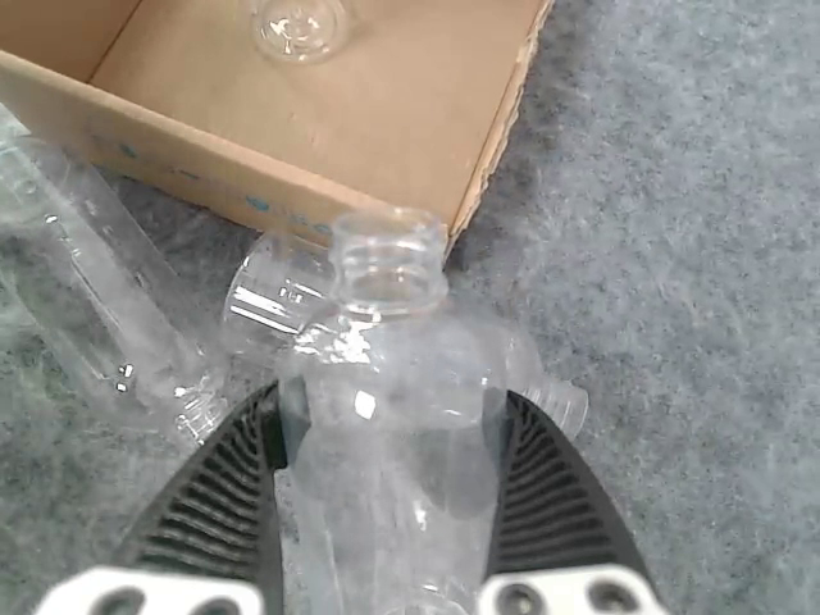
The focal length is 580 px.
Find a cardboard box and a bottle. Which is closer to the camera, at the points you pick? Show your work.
Cardboard box: at (158, 89), depth ≈ 22.7 cm
Bottle: at (393, 387), depth ≈ 12.1 cm
Comparison: 12.1 < 22.7
Closer: bottle
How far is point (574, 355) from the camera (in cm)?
20.7
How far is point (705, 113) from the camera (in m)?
0.24
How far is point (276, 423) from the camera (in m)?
0.12
